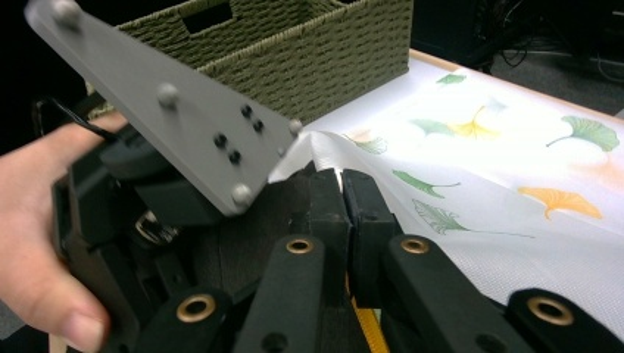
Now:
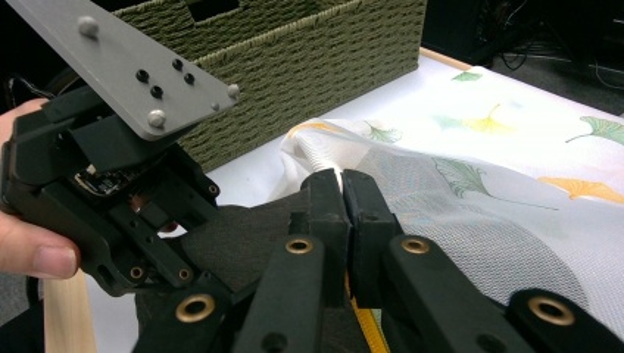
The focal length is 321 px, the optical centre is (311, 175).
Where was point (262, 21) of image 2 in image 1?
[256, 30]
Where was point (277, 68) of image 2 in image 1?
[266, 78]
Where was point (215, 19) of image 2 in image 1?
[209, 31]
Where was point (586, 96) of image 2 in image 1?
[589, 90]
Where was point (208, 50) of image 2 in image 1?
[204, 61]
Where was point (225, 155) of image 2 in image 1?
hidden
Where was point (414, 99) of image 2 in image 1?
[404, 102]
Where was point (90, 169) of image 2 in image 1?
moved
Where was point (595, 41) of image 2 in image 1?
[596, 35]
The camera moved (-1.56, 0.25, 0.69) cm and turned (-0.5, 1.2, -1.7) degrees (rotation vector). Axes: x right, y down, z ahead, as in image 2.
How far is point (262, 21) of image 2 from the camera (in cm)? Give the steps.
Match in image 1: (256, 30)
Lens distortion: small
With the camera's turn undone = (256, 30) rotated by (0.5, -1.2, 1.7) degrees = (253, 24)
Disparity in x = 253 - 262 = -9 px, too small to triangulate
Depth by eye ≈ 52.9 cm
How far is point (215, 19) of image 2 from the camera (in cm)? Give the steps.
Match in image 1: (209, 31)
Lens distortion: small
With the camera's turn undone = (209, 31) rotated by (0.5, -1.2, 1.7) degrees = (206, 24)
Disparity in x = 206 - 215 = -9 px, too small to triangulate
Depth by eye ≈ 49.0 cm
